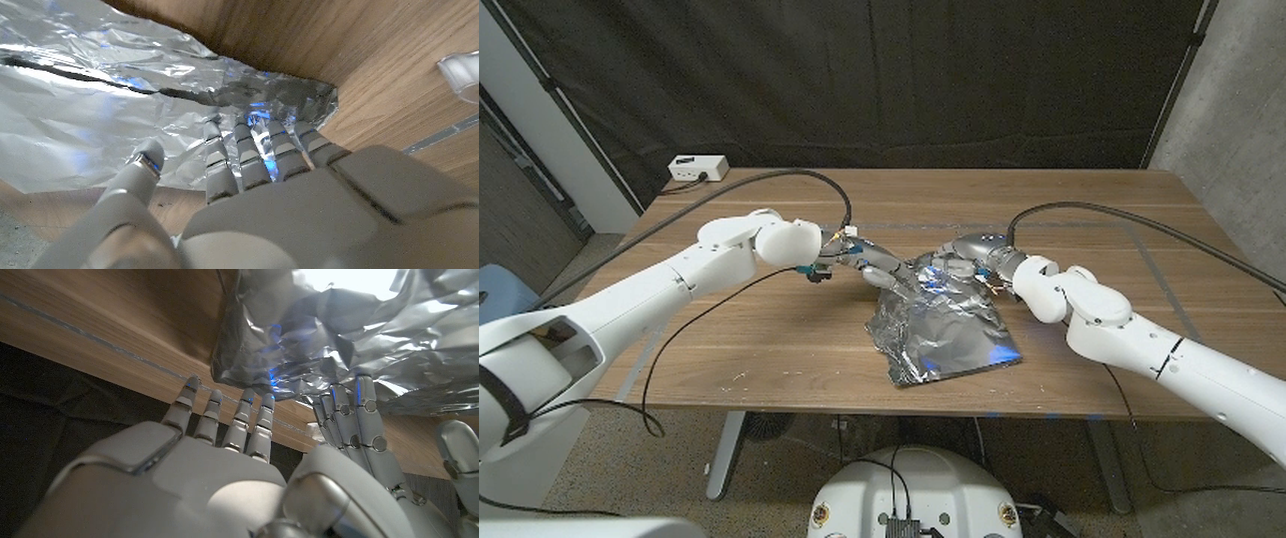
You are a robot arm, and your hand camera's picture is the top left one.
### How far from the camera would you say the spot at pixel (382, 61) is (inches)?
6.3 in

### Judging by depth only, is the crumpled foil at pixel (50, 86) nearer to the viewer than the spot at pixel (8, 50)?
No

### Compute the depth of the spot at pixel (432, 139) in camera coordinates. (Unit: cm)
24.6 cm

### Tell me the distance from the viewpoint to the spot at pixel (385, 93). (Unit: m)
0.188 m

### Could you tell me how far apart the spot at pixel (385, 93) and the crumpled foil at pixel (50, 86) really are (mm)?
231 mm

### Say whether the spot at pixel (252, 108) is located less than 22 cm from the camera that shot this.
Yes

